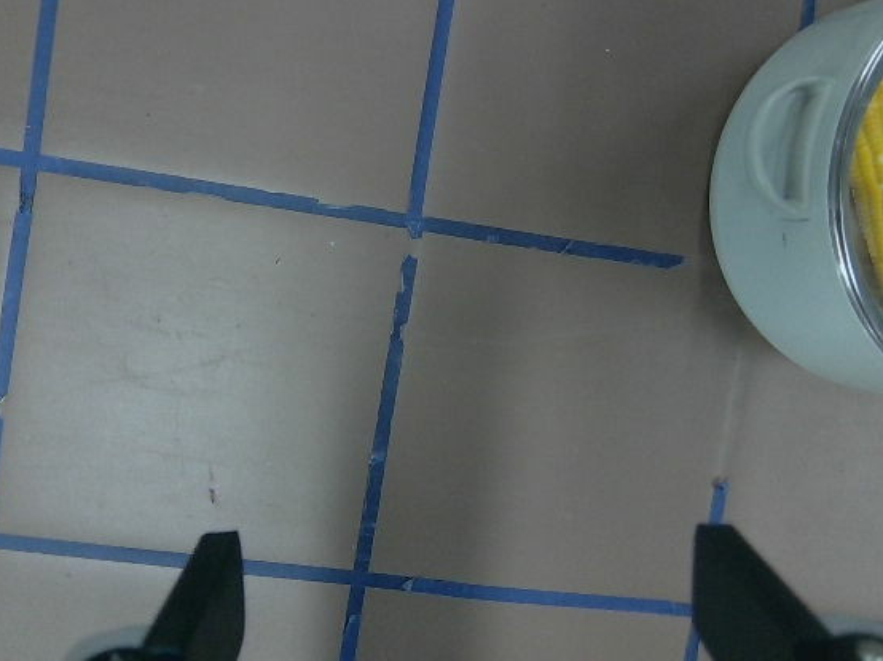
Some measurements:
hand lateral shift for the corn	right: 0.256m
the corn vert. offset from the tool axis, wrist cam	up: 0.088m
